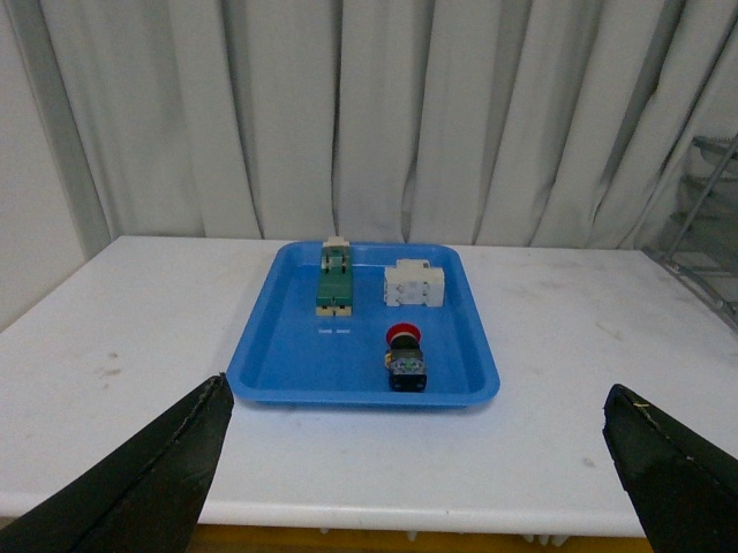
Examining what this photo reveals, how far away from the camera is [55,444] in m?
0.41

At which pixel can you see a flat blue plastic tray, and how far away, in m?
(290,358), 0.515 m

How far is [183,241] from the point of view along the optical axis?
77.3 centimetres

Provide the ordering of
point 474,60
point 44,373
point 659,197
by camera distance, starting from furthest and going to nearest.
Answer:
1. point 659,197
2. point 474,60
3. point 44,373

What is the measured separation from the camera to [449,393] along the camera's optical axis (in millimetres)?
468

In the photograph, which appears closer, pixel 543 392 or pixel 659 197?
pixel 543 392

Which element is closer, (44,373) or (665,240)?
(44,373)

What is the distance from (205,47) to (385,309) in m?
0.41

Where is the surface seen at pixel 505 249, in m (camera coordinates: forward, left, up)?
(0.764, -0.228, 0.056)

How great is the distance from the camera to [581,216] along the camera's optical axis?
712 millimetres

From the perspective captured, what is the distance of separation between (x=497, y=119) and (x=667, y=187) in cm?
28.1

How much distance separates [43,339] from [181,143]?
324mm

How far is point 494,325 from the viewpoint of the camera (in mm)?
581

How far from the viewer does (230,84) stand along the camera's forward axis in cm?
62.1

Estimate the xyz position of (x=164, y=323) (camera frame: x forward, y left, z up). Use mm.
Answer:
(574, 256, -50)

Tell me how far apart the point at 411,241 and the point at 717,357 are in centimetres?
43.4

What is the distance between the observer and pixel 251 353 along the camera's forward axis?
0.48 m

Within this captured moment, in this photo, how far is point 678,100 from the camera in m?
0.61
